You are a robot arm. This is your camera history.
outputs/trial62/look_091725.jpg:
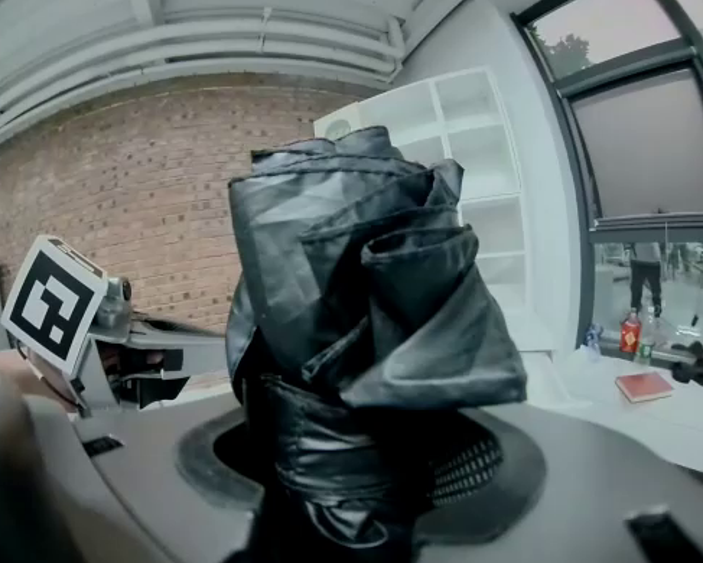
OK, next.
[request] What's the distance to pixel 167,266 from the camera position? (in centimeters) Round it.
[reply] 110
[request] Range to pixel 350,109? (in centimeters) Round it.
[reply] 100
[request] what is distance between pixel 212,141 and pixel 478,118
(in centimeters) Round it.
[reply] 158
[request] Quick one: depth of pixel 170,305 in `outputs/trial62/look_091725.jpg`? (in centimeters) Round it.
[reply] 112
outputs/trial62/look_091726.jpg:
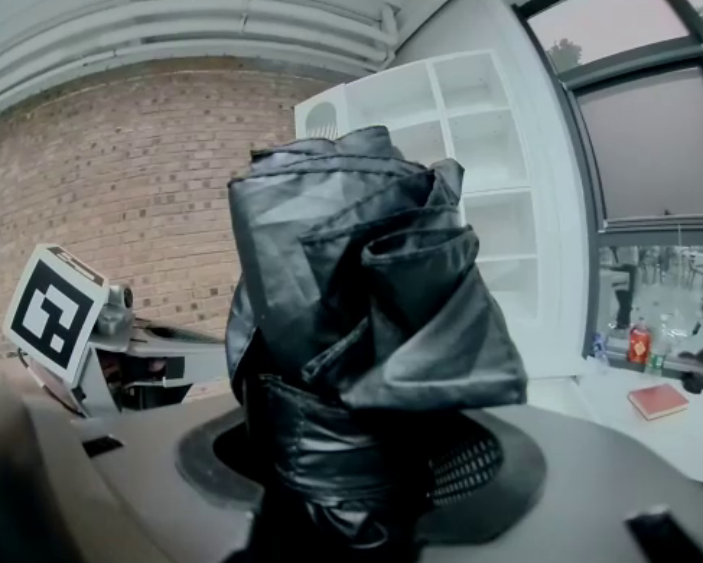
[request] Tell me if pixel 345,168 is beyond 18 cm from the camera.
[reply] No.
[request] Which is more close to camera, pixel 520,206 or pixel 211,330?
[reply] pixel 520,206
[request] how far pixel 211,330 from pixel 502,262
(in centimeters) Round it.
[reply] 155
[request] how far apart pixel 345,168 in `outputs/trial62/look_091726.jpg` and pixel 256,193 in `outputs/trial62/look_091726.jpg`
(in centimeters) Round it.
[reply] 4
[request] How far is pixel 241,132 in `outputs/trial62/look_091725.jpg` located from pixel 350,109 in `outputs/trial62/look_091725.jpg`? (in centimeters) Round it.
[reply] 74
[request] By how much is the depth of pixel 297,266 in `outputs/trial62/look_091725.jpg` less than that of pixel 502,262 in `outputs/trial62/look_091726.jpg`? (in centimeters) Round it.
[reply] 85
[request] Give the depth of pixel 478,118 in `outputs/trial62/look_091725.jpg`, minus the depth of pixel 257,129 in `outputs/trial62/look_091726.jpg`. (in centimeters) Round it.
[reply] -21
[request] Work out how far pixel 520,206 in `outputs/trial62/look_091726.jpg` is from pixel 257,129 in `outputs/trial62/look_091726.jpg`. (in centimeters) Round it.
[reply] 145
